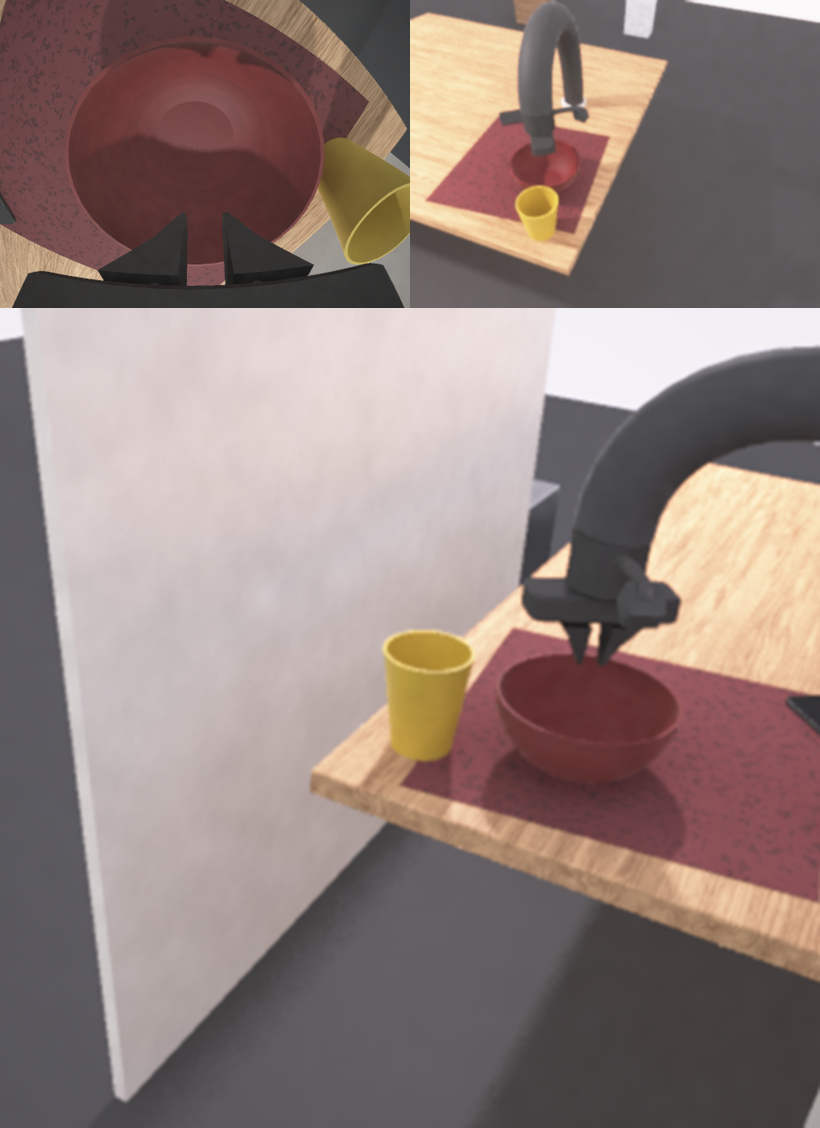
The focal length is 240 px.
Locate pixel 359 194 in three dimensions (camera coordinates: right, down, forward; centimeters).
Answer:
(11.8, 2.9, 15.1)

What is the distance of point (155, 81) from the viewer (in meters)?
0.178

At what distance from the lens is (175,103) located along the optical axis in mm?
204

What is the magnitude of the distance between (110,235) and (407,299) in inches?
21.50

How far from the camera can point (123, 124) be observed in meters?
0.194

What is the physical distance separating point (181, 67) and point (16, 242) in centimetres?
40.3

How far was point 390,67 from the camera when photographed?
2.669ft

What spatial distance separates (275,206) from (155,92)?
5.68 inches

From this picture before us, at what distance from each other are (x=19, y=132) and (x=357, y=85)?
1.228 ft

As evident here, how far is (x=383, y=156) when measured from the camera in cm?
24.4

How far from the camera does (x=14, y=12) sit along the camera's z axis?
5.94 inches

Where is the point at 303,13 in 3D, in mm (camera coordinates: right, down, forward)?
(89, -126, 173)

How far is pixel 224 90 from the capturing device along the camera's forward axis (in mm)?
195

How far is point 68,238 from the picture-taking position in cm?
28.8

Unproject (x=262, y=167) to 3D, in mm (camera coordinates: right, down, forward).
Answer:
(54, 12, 217)

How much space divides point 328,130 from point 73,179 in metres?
0.242

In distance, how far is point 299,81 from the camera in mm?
202
